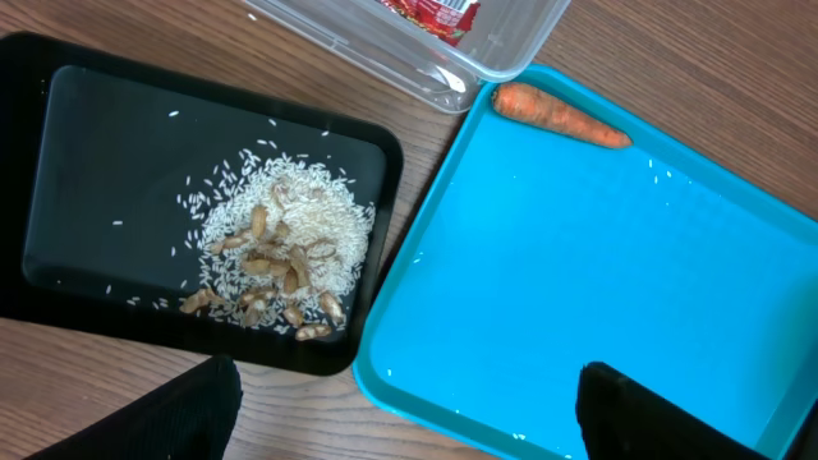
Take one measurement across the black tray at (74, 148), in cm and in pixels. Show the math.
Actual span ≈ 19.7 cm
Edges: (150, 342), (206, 82)
Apparent span = √((206 − 150)² + (342 − 82)²) = 266 px
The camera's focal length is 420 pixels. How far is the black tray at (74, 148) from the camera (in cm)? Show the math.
Depth = focal length × actual span / apparent span = 420 × 19.7 / 266 = 31.1 cm
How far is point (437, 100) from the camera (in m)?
0.324
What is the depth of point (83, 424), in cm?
32.9
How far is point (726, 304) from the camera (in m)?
0.376
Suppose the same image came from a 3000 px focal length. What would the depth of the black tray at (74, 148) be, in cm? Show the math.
Depth = focal length × actual span / apparent span = 3000 × 19.7 / 266 = 222.2 cm
